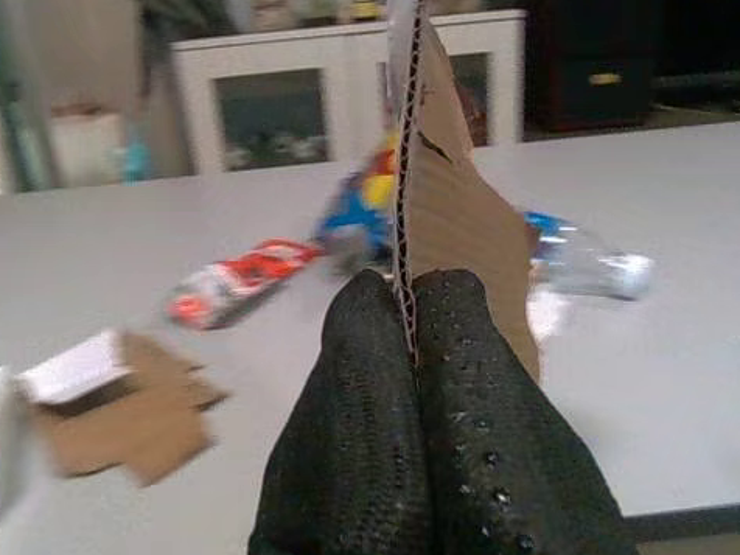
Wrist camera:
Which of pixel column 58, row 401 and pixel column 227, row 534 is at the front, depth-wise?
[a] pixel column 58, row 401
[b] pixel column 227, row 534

b

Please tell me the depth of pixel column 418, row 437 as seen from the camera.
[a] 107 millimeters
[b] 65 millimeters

b

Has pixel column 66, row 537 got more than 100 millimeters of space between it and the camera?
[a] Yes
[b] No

a

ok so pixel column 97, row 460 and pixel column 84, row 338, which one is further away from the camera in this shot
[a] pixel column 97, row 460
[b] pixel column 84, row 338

b

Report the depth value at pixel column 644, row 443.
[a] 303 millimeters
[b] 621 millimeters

a

